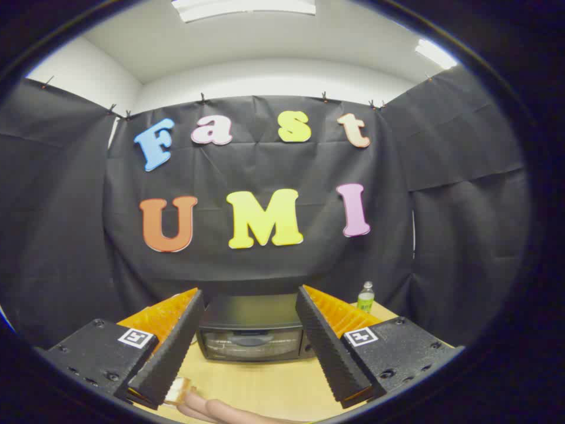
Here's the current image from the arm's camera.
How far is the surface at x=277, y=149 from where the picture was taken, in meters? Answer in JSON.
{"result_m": 0.952}

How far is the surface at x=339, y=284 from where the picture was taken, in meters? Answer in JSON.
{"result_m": 0.850}

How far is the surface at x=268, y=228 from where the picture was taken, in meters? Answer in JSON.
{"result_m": 0.848}

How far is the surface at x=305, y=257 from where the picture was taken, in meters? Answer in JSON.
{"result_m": 0.835}

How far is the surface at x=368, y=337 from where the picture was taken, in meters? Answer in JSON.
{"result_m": 0.061}

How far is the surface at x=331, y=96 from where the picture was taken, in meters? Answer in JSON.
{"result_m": 1.114}

